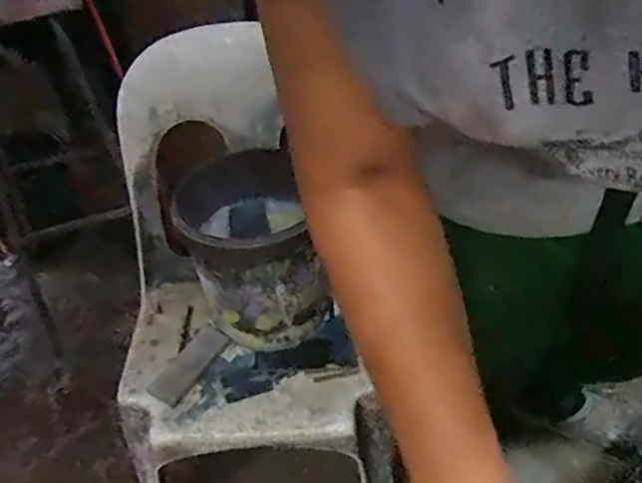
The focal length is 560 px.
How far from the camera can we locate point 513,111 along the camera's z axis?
10.02 inches

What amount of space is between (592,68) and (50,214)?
1674 millimetres

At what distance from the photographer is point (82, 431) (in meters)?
1.257

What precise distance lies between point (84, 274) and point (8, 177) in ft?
1.254

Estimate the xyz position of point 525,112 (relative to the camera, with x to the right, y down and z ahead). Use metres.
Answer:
(0.094, -0.059, 0.254)

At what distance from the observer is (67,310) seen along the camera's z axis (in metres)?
1.599

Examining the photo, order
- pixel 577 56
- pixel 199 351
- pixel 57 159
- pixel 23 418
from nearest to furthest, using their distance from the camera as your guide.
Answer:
pixel 577 56 < pixel 199 351 < pixel 23 418 < pixel 57 159

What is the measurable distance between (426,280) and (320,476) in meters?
0.792

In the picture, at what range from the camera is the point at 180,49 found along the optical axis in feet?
2.944

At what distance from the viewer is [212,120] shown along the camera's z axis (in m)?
0.986

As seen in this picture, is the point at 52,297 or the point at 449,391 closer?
the point at 449,391

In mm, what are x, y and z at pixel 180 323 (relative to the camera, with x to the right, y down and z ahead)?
(-233, 137, 923)

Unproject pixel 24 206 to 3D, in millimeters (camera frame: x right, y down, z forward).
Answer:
(-833, -99, 1560)

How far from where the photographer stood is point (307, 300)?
835mm

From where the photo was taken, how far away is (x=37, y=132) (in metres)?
1.371

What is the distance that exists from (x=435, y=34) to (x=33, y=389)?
4.752 ft

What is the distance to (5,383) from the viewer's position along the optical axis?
1.372 meters

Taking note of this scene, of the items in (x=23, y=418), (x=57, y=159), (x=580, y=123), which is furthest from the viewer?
(x=57, y=159)

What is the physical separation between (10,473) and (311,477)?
2.093 feet

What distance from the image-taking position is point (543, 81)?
9.42 inches

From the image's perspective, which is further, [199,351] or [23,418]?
[23,418]

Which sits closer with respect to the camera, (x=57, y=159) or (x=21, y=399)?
(x=21, y=399)
